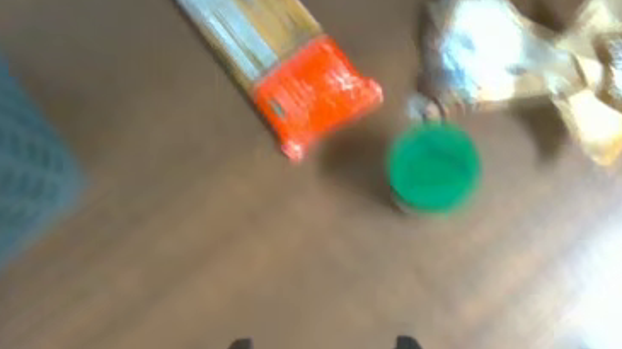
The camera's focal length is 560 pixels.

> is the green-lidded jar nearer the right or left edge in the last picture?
right
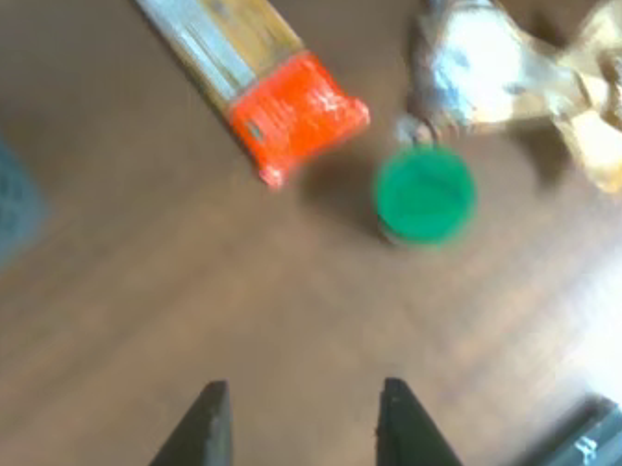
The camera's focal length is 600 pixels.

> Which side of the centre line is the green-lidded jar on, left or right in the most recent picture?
right
